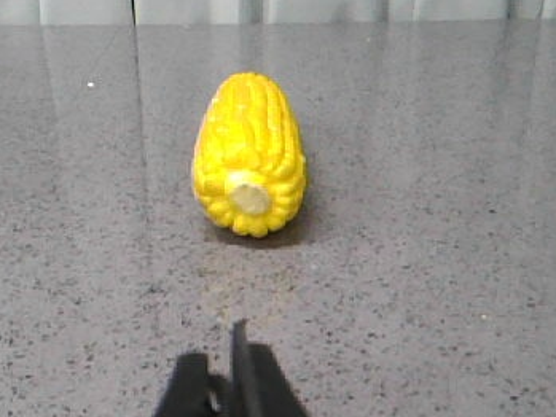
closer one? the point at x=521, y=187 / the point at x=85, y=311 the point at x=85, y=311
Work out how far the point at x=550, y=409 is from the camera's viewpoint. roughly 257 mm
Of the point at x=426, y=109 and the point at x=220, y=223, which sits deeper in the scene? the point at x=426, y=109
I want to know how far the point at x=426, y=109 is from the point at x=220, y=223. roughly 231 mm
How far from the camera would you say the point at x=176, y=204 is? roughly 386 mm
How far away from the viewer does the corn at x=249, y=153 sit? roughly 333 mm
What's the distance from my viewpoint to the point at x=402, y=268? roughly 334 mm
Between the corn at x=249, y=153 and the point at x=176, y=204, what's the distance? roughly 69 mm
